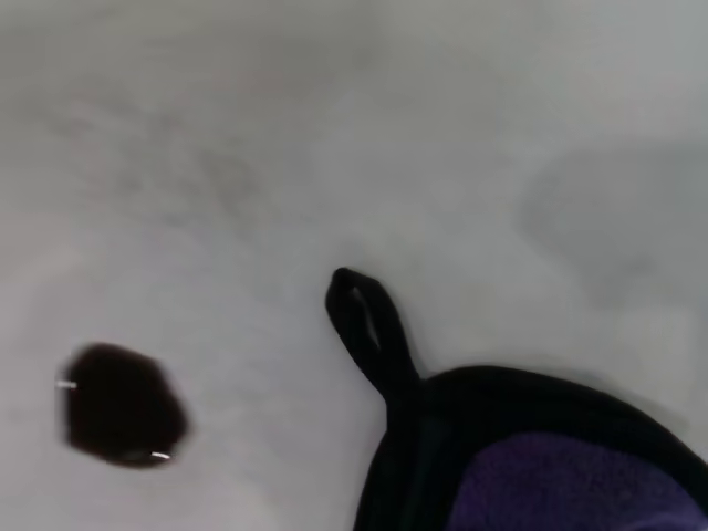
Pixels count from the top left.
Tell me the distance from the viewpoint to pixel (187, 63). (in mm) 241 mm.
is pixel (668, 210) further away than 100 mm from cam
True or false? True.
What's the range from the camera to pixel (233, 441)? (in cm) 22.0 cm.
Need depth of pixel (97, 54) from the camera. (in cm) 25.4 cm.
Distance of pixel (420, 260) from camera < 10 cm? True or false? False.
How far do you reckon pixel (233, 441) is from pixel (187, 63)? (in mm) 133 mm.
